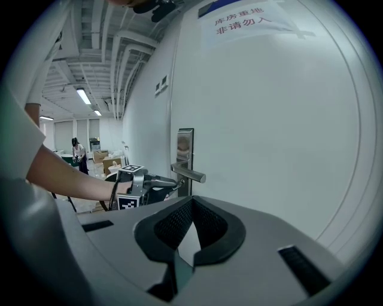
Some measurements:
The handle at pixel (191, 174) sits 226 millimeters from the camera.
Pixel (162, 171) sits 624 millimeters from the camera.
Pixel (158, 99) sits 608 millimeters from the camera.
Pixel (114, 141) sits 3830 millimeters from the camera.
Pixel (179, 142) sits 321 millimeters from the camera.
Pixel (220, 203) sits 82 millimeters from the camera.
